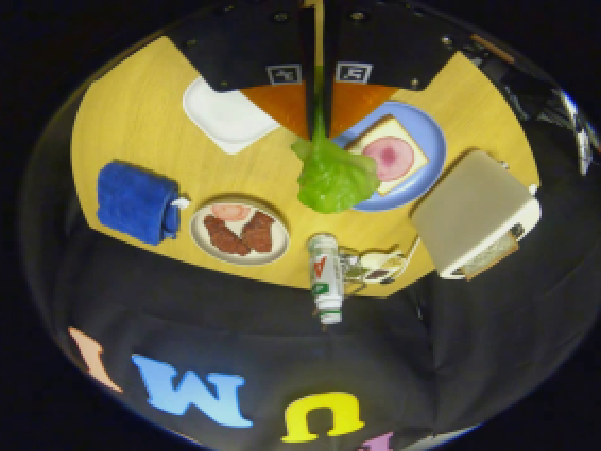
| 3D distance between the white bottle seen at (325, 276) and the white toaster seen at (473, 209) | 281 mm. |
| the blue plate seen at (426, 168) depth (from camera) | 284 mm. |
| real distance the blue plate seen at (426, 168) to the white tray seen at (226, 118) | 309 mm. |
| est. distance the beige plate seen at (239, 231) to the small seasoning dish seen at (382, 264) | 382 mm. |
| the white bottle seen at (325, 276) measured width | 59 mm. |
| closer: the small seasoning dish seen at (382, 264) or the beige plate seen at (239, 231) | The beige plate. |
